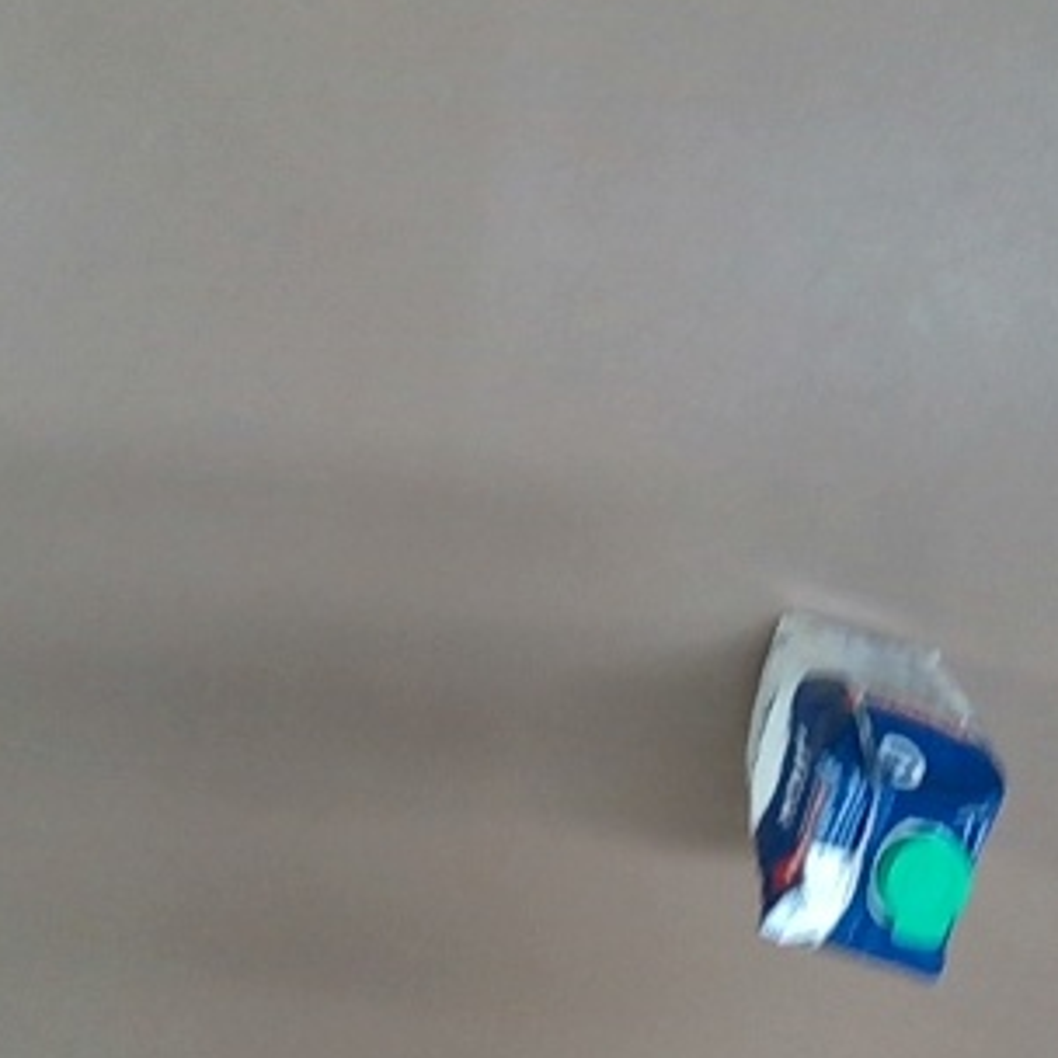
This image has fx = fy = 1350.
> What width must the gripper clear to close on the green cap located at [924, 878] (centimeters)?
Maybe 2.9 centimeters.
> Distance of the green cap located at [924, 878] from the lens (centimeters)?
The green cap located at [924, 878] sits about 43.6 centimeters away.
